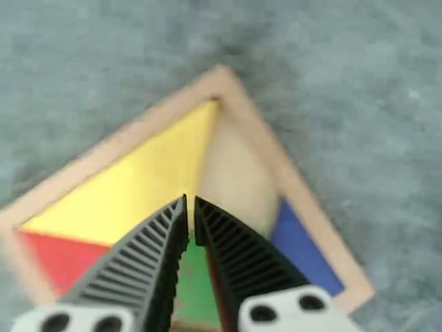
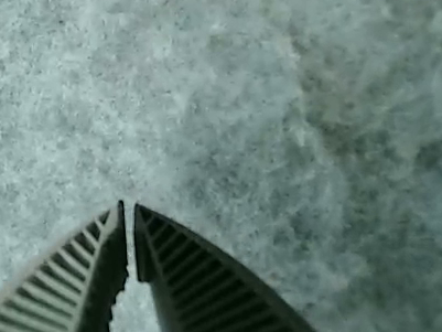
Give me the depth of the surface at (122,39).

Roughly 15.4 centimeters from the viewpoint.

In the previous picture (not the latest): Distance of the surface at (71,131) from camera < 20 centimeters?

yes

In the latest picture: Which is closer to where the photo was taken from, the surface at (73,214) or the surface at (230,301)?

Closer: the surface at (230,301)

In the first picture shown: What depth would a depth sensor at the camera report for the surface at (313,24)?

Depth: 10.7 centimeters.

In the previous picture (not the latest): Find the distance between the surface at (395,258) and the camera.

About 11.7 centimeters from the camera.

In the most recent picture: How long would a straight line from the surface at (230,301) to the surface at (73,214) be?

About 7.8 centimeters apart.

